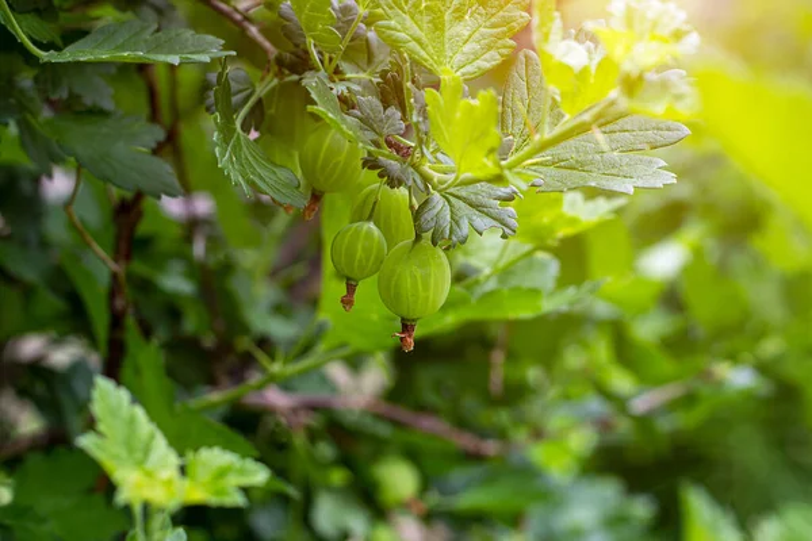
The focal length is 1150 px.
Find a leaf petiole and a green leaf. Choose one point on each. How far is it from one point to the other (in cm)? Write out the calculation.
Leaf petiole: at (256, 99), depth ≈ 25.1 cm
Green leaf: at (140, 45), depth ≈ 24.1 cm
Gap in the image plane ≈ 2.5 cm
Depth gap = 25.1 − 24.1 = 1.0 cm
Distance = √(gap in the image plane² + depth gap²) = √(2.5² + 1.0²) = 2.7 cm
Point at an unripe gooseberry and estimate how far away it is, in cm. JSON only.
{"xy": [413, 284], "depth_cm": 22.9}
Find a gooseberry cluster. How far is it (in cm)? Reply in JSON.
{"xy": [375, 234], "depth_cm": 23.3}
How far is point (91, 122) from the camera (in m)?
0.279
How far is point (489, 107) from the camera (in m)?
0.210
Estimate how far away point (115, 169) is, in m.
0.274
